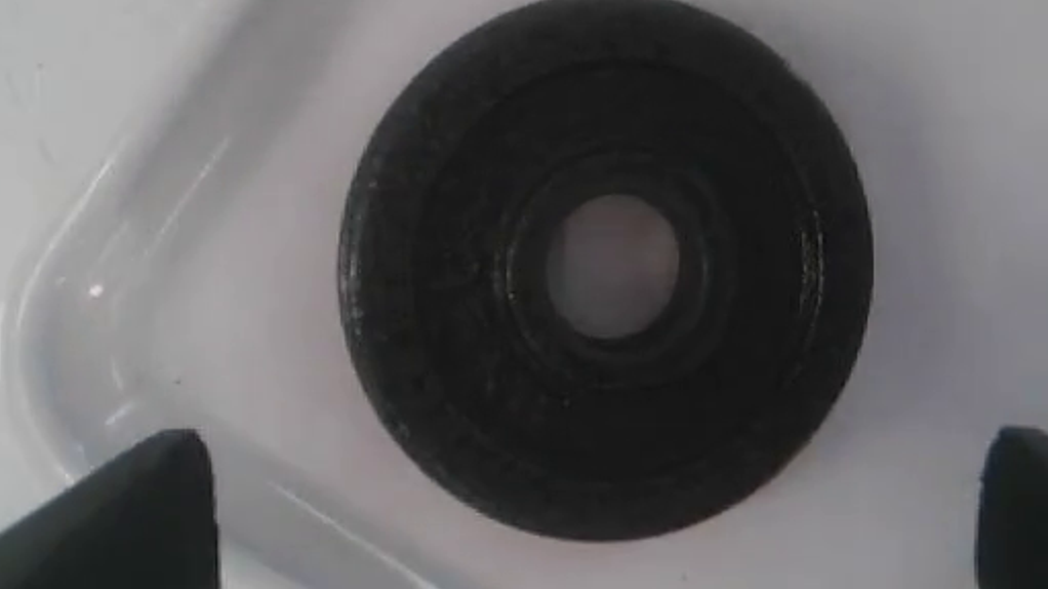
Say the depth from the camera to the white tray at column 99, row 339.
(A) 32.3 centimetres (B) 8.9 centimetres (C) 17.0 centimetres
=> (C)
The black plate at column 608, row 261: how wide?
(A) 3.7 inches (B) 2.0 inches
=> (A)
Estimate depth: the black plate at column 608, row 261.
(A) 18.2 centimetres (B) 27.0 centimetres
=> (A)
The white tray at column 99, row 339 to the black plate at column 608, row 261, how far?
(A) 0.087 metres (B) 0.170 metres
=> (A)
